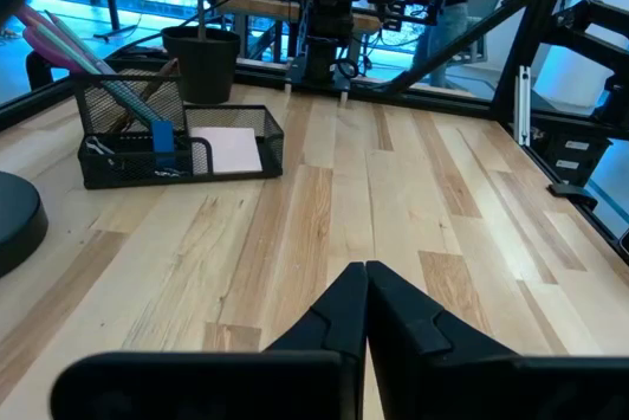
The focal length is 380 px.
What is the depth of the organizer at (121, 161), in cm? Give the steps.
Physical size ≈ 20.5 cm
Edge pixels: (83, 131), (273, 119)
Size in pixels = √((273 - 83)² + (131 - 119)²) = 190 px
Distance from the camera = focal length × physical size / size in pixels = 380 × 20.5 / 190 = 41.0 cm
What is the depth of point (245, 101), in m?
0.651
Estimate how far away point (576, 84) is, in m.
3.706
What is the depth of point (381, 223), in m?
0.406
